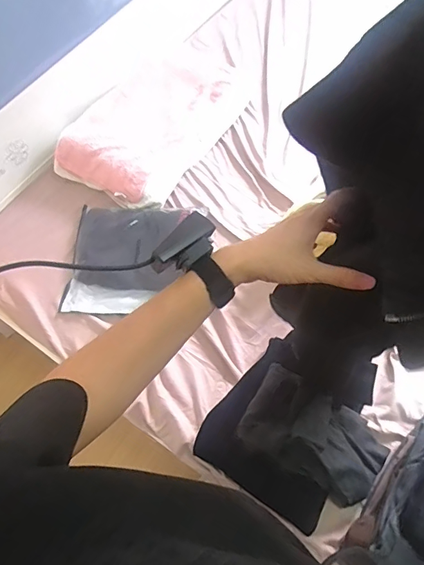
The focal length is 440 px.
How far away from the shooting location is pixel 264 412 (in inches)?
36.83

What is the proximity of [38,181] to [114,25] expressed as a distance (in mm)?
546

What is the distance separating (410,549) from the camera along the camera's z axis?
0.759 m

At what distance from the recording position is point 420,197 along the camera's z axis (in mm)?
336

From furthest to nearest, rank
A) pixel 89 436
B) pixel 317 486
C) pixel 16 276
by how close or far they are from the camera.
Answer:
pixel 16 276 → pixel 317 486 → pixel 89 436

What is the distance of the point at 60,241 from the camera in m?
1.318

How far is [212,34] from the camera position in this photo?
1.623 metres

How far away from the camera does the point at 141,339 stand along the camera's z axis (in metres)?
0.405

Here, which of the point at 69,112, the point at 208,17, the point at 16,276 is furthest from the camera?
the point at 208,17

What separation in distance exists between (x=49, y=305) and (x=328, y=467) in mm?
807

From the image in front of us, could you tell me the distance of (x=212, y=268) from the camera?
425 millimetres

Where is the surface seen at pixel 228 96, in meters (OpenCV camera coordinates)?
(0.055, -0.618, 1.444)

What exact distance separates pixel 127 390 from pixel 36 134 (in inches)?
45.03

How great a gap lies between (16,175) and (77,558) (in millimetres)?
1294

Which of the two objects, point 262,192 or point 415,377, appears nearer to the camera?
point 415,377

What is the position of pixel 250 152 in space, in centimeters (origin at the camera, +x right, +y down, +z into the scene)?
(12.6, -42.5, 142.4)

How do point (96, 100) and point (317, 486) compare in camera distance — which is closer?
point (317, 486)

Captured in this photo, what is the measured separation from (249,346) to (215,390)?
0.147m

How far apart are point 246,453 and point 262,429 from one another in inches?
2.41

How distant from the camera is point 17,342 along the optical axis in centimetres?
174.4

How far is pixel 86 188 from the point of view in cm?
137.3

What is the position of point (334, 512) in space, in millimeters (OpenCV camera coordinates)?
(259, 485, 924)

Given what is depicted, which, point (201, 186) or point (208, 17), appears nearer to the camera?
point (201, 186)
